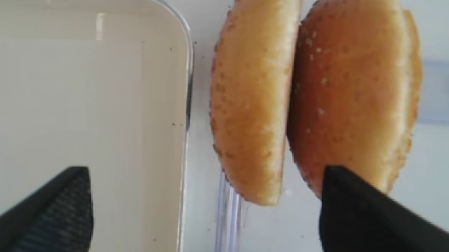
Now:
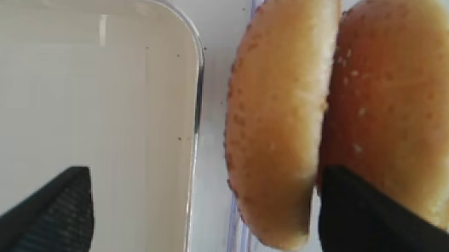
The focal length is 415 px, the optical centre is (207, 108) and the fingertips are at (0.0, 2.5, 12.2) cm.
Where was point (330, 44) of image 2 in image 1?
[294, 22]
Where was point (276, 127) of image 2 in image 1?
[249, 89]
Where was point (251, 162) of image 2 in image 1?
[231, 121]
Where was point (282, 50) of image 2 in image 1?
[254, 27]
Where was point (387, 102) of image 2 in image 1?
[343, 71]
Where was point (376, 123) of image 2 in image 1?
[334, 89]
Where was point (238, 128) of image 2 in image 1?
[219, 94]
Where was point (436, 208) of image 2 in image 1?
[387, 157]
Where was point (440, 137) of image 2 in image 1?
[386, 96]
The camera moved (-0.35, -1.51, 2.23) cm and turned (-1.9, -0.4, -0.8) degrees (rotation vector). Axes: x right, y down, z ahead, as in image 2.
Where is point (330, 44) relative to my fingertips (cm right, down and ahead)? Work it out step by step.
Match in image 1: (294, 22)
Lens distortion: small
With the camera's turn undone = (294, 22) rotated by (1.9, 0.4, 0.8) degrees = (299, 9)
Shift in y = 9 − 44 = -35 px
Pixels from centre = 9 − 108 = -99 px
Depth = (focal length × move down − pixels from centre × move ahead) ÷ shift = (415 × (-1.51) − (-99) × 2.23) ÷ (-35) = (-626.65 − (-220.77)) ÷ (-35) = -405.88 ÷ (-35) = 11.6 cm
Right of the camera = (x − centre x) × depth ÷ focal length = (330 − 207) × 11.6 ÷ 415 = 3.4 cm
Down from the camera = (y − centre y) × depth ÷ focal length = (44 − 108) × 11.6 ÷ 415 = -1.8 cm
Offset = (right, down, depth) − fingertips = (3.4, -1.8, 11.6) − (0.0, 2.5, 12.2) = (3.4, -4.3, -0.6) cm
If I closed now, would that point be between the fingertips? no
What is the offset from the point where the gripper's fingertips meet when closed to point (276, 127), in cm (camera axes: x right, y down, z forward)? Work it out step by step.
Match in image 1: (249, 89)
Lens distortion: small
With the camera's turn undone = (249, 89) rotated by (1.9, 0.4, 0.8) degrees = (252, 76)
Shift in y = 76 − 127 = -51 px
Pixels from centre = 76 − 108 = -32 px
Depth = (focal length × move down − pixels from centre × move ahead) ÷ shift = (415 × (-1.51) − (-32) × 2.23) ÷ (-51) = (-626.65 − (-71.36)) ÷ (-51) = -555.29 ÷ (-51) = 10.9 cm
Right of the camera = (x − centre x) × depth ÷ focal length = (276 − 207) × 10.9 ÷ 415 = 1.8 cm
Down from the camera = (y − centre y) × depth ÷ focal length = (127 − 108) × 10.9 ÷ 415 = 0.5 cm
Offset = (right, down, depth) − fingertips = (1.8, 0.5, 10.9) − (0.0, 2.5, 12.2) = (1.8, -2.0, -1.3) cm
If I closed now, would that point be between the fingertips? no
